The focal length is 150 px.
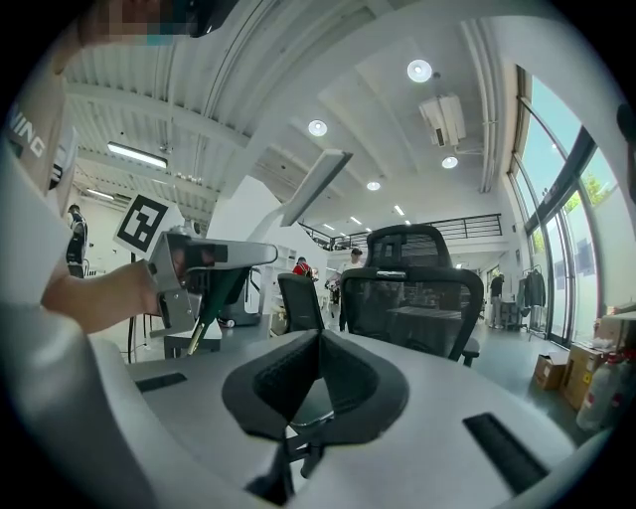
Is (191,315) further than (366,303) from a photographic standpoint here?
No

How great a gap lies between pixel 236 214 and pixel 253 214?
50.3cm

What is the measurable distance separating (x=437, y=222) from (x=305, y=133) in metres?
5.300

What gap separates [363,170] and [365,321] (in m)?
6.320

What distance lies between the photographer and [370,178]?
224.18 inches

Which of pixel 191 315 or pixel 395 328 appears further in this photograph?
pixel 395 328

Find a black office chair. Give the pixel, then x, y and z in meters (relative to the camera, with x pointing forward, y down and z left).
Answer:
(412, 287), at (0.413, 0.099, -0.285)

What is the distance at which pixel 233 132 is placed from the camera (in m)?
1.374

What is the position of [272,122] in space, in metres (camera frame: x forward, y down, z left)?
(1.167, -1.324, 0.470)

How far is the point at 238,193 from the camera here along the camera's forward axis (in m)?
3.024

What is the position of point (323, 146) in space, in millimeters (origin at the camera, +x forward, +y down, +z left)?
(4591, -3834, -121)

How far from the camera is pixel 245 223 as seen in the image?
321.3 centimetres

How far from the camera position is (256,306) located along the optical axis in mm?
2571

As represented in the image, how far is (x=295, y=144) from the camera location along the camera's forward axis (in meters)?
4.485

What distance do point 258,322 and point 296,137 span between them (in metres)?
5.448

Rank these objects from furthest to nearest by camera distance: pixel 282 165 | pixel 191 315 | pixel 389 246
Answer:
pixel 282 165, pixel 389 246, pixel 191 315

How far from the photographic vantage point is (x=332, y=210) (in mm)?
6709

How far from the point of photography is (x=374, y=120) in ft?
11.164
